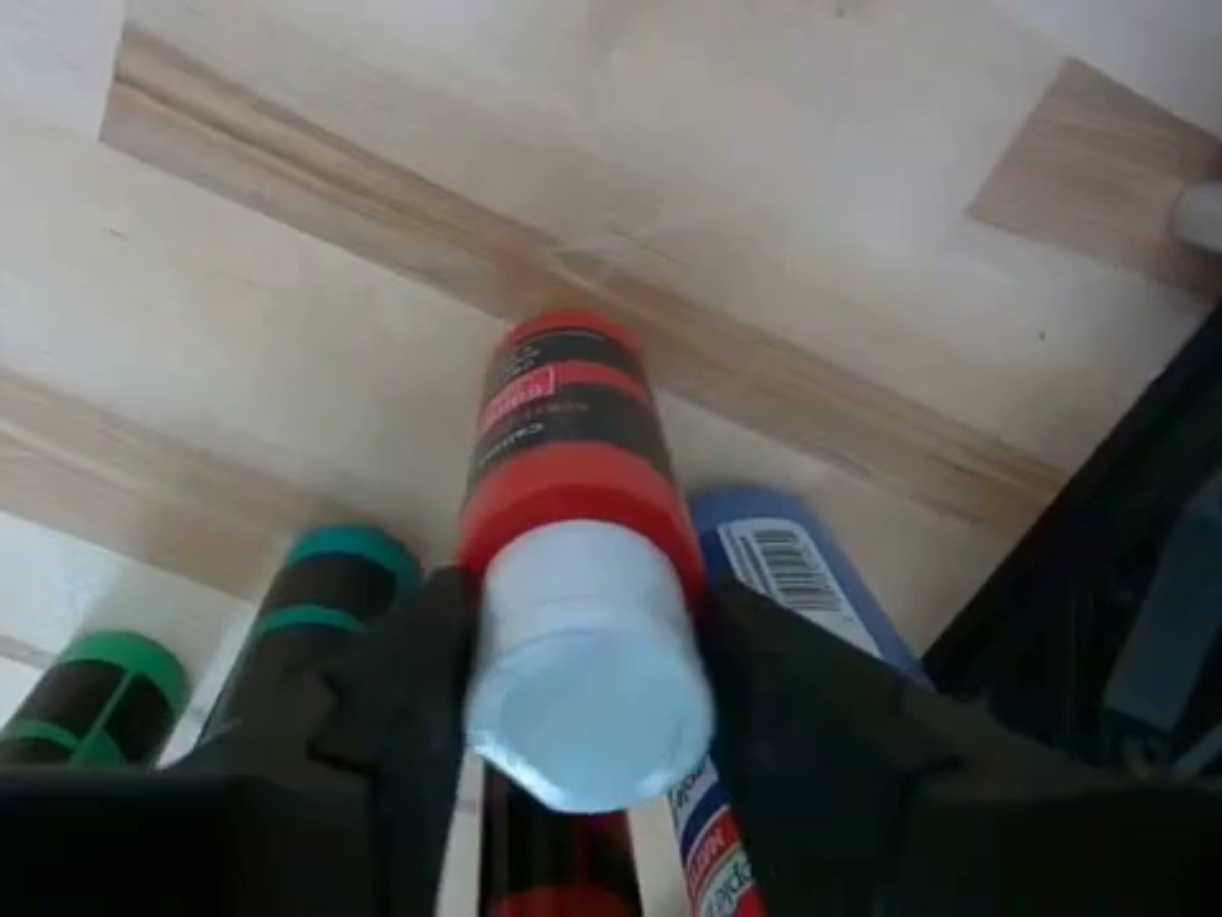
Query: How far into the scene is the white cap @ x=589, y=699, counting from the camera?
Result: roughly 86 millimetres
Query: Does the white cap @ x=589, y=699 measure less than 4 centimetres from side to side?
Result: yes
